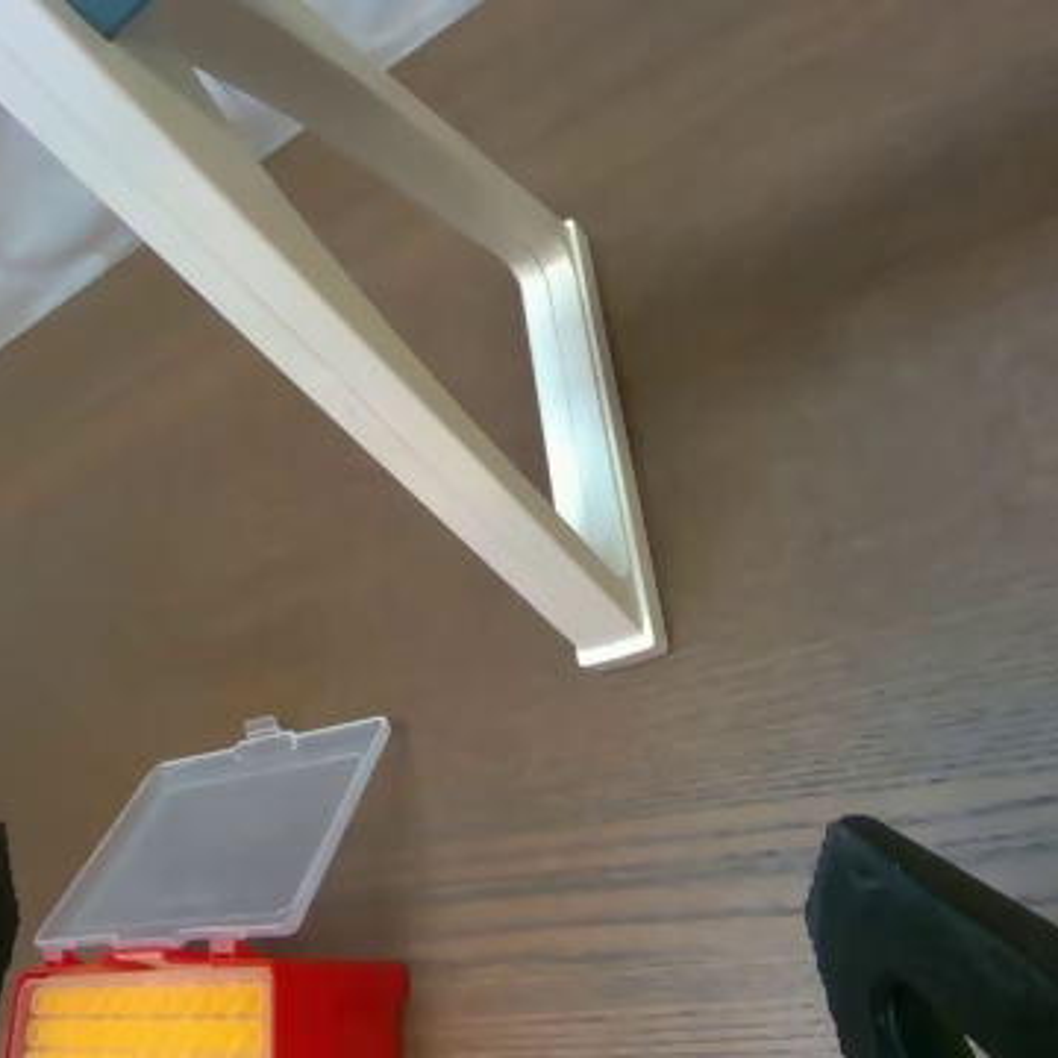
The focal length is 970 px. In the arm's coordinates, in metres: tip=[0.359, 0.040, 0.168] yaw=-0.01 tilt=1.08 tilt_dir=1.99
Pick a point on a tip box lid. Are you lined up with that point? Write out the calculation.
Tip box lid: at (221, 839)
Where the gripper would land if lowered vertically: (880, 927)
Error right in the picture ≈ -0.201 m
Error up in the picture ≈ 0.029 m
Picture right, in the arm's axes = (cos(yaw), sin(yaw)) = (cos(-0.01), sin(-0.01)) = (1.000, -0.010)
Picture up, in the arm's axes = (-sin(yaw), cos(yaw)) = (0.010, 1.000)
Move = error right × picture right + error up × picture up = -0.201 × (1.000, -0.010) + 0.029 × (0.010, 1.000) = (-0.201, 0.031) m
New position = tip + move = (0.359, 0.040) + (-0.201, 0.031) = (0.158, 0.071) m
Distance to move = √((-0.201)² + 0.031²) = 0.203 m
Lined up (within 0.02 m)? 0.203 ≥ 0.02, so no
